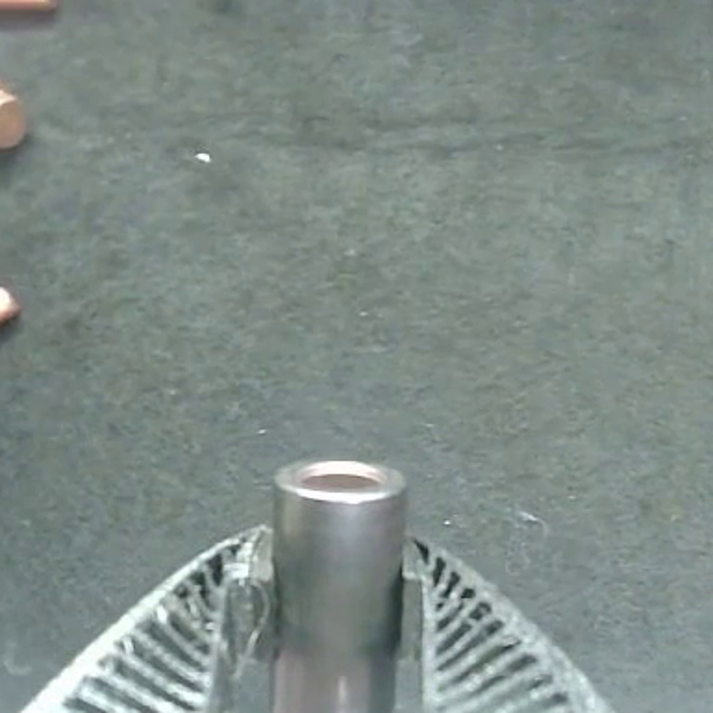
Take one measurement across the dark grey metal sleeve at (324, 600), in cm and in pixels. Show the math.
Actual size ≈ 1.8 cm
Endpoints: (276, 600), (402, 600)
Size in pixels = 402 - 276 = 126 px
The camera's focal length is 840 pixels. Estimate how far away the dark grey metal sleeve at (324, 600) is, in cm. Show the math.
Distance = focal length · actual size / size in pixels = 840 · 1.8 / 126 = 12.0 cm
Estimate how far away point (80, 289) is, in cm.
25.3
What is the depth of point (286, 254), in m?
0.247
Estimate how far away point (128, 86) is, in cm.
26.9
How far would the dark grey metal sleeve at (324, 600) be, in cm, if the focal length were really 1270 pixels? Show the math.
Distance = focal length · actual size / size in pixels = 1270 · 1.8 / 126 = 18.1 cm
